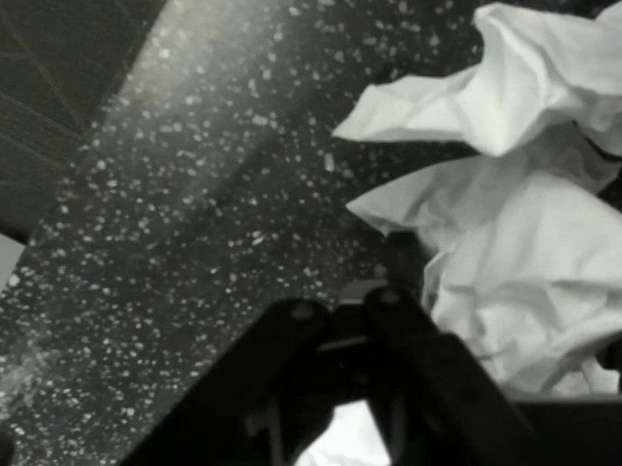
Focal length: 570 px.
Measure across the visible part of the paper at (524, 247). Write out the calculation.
Actual size ≈ 5.2 cm
Endpoints: (465, 159), (594, 352)
Size in the image = sqrt((594 - 465)^2 + (352 - 159)^2) = 232 px
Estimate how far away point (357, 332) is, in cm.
12.1
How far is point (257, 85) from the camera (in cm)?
13.9
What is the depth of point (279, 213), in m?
0.16
